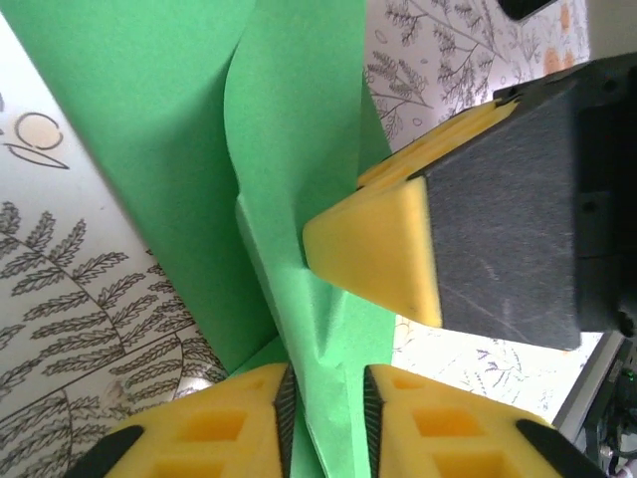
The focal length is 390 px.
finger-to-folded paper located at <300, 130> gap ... 2.6 inches
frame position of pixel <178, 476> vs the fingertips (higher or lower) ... lower
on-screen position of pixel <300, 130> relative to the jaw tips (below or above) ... above
